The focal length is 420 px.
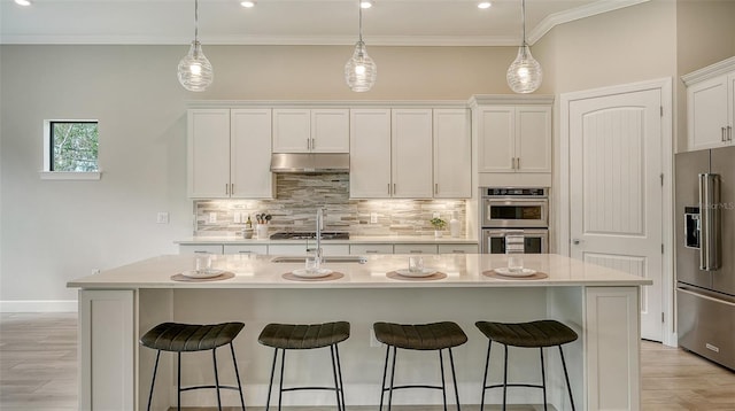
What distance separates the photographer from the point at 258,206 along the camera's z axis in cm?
486

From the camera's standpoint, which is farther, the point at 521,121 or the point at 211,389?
the point at 521,121

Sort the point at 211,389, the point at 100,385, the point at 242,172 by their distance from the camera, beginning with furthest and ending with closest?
the point at 242,172
the point at 211,389
the point at 100,385

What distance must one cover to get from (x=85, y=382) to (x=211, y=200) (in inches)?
110

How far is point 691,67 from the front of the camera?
3.67 metres

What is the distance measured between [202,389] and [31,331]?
9.10 ft

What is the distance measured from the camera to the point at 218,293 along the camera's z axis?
8.23 feet

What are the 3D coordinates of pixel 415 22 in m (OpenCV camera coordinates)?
(0.51, -1.96, 4.44)

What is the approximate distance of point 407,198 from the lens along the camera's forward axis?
15.1 feet

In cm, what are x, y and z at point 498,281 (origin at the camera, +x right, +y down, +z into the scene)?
(67, 39, 213)

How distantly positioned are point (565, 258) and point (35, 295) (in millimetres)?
5608

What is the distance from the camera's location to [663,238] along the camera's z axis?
146 inches

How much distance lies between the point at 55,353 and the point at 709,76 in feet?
19.5

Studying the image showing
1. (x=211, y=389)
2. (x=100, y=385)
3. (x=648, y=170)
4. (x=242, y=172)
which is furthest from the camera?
(x=242, y=172)

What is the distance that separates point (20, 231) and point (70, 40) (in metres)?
2.28

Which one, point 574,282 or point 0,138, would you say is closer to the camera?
point 574,282

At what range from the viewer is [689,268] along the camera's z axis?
11.3 feet

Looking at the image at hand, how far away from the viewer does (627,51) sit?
392 centimetres

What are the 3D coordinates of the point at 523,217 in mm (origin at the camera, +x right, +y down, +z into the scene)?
(1601, 124, 4277)

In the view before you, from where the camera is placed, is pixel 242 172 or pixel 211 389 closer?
pixel 211 389

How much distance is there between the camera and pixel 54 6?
4.07 m

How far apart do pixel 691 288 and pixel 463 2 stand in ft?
10.6

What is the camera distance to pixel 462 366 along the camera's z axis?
2559mm
